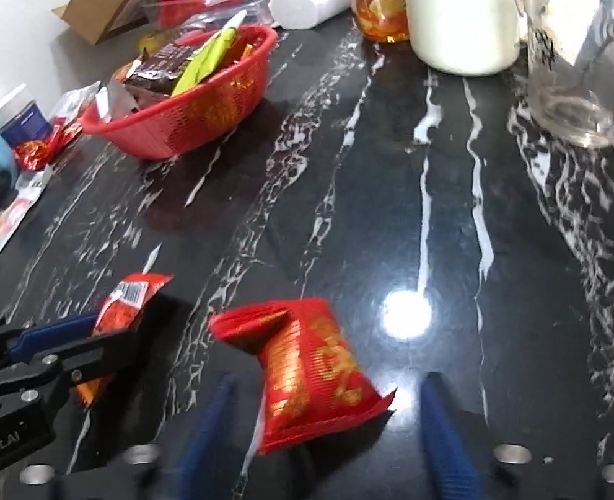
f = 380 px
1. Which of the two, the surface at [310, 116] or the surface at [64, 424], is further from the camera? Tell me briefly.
The surface at [310, 116].
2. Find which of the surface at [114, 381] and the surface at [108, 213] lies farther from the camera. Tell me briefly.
The surface at [108, 213], I'd say.
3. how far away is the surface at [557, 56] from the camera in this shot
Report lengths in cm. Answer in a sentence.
It's about 16.0 centimetres away.
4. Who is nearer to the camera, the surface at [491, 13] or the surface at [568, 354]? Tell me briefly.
Looks like the surface at [568, 354].
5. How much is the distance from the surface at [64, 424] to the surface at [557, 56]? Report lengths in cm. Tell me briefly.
approx 33.5 centimetres
